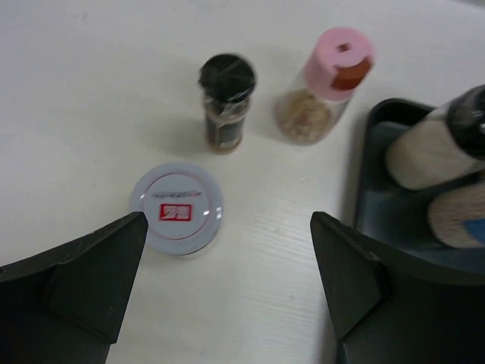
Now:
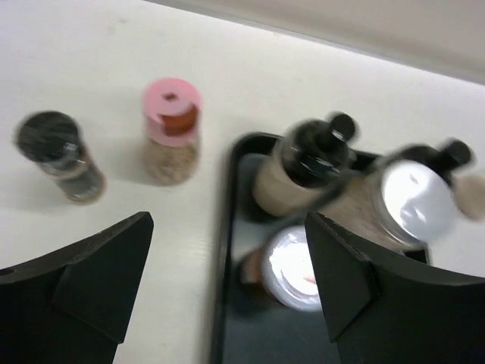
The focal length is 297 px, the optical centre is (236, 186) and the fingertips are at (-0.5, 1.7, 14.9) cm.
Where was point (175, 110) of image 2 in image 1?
[349, 61]
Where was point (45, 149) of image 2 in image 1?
[224, 91]
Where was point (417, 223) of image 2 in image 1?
out of view
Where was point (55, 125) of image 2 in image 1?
[237, 68]
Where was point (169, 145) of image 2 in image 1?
[324, 101]
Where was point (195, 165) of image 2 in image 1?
[329, 127]
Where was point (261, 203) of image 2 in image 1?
[397, 174]
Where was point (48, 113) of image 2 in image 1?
[229, 56]
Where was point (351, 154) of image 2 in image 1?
out of view
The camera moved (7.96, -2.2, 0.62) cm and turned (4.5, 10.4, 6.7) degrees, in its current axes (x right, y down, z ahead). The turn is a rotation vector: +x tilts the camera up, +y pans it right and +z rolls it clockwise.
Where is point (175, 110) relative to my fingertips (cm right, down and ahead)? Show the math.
Same point in image 1: (349, 61)
Lens distortion: small
Corrected for the turn = (349, 61) rotated by (-4.5, -10.4, -6.7) degrees = (276, 84)
Shift in x = 276 - 175 = 101 px
Pixels from centre = 276 - 236 = 40 px
Depth = (focal length * move right - pixels from centre * move ahead) / shift = (297 * 7.96 - 40 * 0.62) / 101 = (2364.12 - 24.8) / 101 = 2339.32 / 101 = 23.2 cm
Right of the camera = (x - centre x) * depth / focal length = (175 - 236) * 23.2 / 297 = -4.8 cm
Down from the camera = (y - centre y) * depth / focal length = (110 - 186) * 23.2 / 297 = -5.9 cm
From the fingertips = (right, down, depth) - fingertips = (-4.8, -5.9, 23.2) - (-0.5, 1.7, 14.9) = (-4.3, -7.6, 8.3) cm
Would closing now pinch that exact spot? no
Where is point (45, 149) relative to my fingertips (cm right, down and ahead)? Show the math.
Same point in image 1: (224, 91)
Lens distortion: small
Corrected for the turn = (224, 91) rotated by (-4.5, -10.4, -6.7) degrees = (160, 119)
Shift in x = 160 - 45 = 115 px
Pixels from centre = 160 - 236 = -76 px
Depth = (focal length * move right - pixels from centre * move ahead) / shift = (297 * 7.96 - (-76) * 0.62) / 115 = (2364.12 - (-47.12)) / 115 = 2411.24 / 115 = 21.0 cm
Right of the camera ~ -13.7 cm
Down from the camera ~ -2.6 cm
From the fingertips = (right, down, depth) - fingertips = (-13.7, -2.6, 21.0) - (-0.5, 1.7, 14.9) = (-13.2, -4.3, 6.1) cm
Would closing now pinch that exact spot? no
